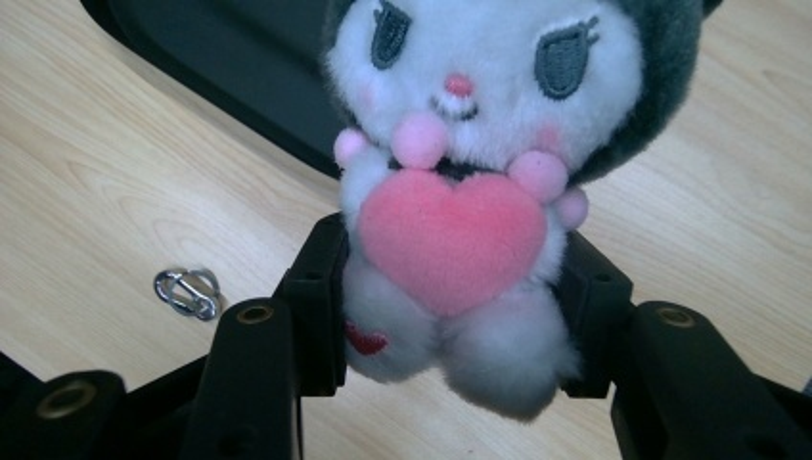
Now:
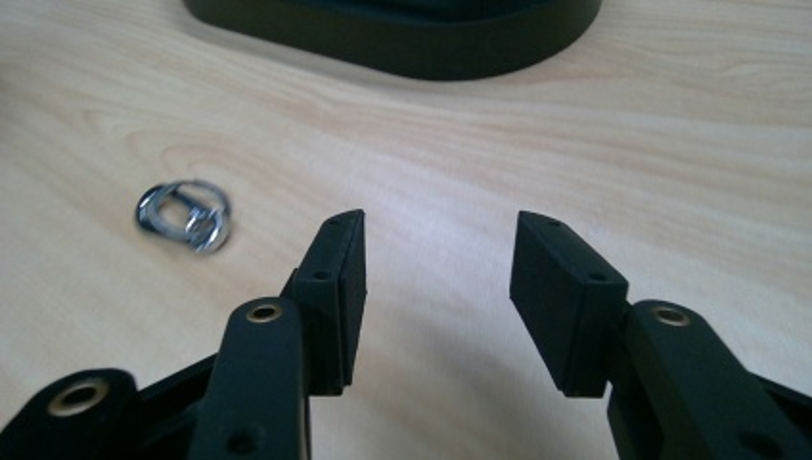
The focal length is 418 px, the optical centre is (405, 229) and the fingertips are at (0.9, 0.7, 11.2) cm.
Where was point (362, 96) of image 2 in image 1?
[299, 192]
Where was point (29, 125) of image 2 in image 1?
[21, 169]
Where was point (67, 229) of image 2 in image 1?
[107, 284]
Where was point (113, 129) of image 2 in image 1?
[103, 189]
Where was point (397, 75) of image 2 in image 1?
[325, 174]
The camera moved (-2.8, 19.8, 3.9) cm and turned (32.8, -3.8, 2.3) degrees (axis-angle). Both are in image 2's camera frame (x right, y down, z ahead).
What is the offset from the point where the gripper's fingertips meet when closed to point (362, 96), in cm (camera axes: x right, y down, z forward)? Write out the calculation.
In image 1: (299, 192)
Lens distortion: small
Corrected for the turn = (299, 192) rotated by (-32.8, 3.8, -2.3) degrees = (321, 452)
Shift in y = 452 - 96 = 356 px
Pixels from centre = 452 - 229 = 223 px
Depth = (focal length * move down - pixels from centre * move ahead) / shift = (418 * 19.8 - 223 * 3.9) / 356 = (8276.4 - 869.7) / 356 = 7406.7 / 356 = 20.8 cm
Right of the camera = (x - centre x) * depth / focal length = (362 - 405) * 20.8 / 418 = -2.1 cm
Down from the camera = (y - centre y) * depth / focal length = (96 - 229) * 20.8 / 418 = -6.6 cm
Offset = (right, down, depth) - fingertips = (-2.1, -6.6, 20.8) - (0.9, 0.7, 11.2) = (-3.0, -7.3, 9.6) cm
Between the fingers? no
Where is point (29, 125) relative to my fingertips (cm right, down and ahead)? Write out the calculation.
In image 1: (21, 169)
Lens distortion: small
Corrected for the turn = (21, 169) rotated by (-32.8, 3.8, -2.3) degrees = (39, 433)
Shift in y = 433 - 125 = 308 px
Pixels from centre = 433 - 229 = 204 px
Depth = (focal length * move down - pixels from centre * move ahead) / shift = (418 * 19.8 - 204 * 3.9) / 308 = (8276.4 - 795.6) / 308 = 7480.8 / 308 = 24.3 cm
Right of the camera: about -22.1 cm
Down from the camera: about -6.1 cm
Offset = (right, down, depth) - fingertips = (-22.1, -6.1, 24.3) - (0.9, 0.7, 11.2) = (-23.0, -6.8, 13.1) cm
Between the fingers? no
